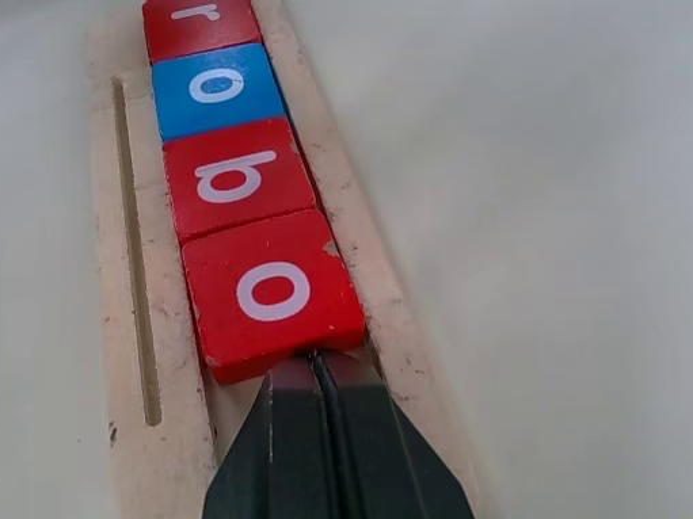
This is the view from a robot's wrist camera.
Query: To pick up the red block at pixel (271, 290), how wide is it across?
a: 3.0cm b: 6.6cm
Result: a
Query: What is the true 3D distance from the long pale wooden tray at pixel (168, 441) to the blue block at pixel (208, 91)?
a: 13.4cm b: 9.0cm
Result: b
